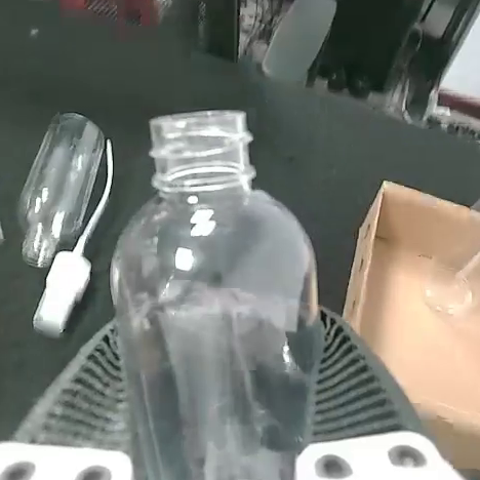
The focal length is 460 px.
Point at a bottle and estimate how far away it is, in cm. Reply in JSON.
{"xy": [54, 198], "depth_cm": 32.2}
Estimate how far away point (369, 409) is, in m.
0.113
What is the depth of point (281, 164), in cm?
37.5
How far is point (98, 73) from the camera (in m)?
0.404
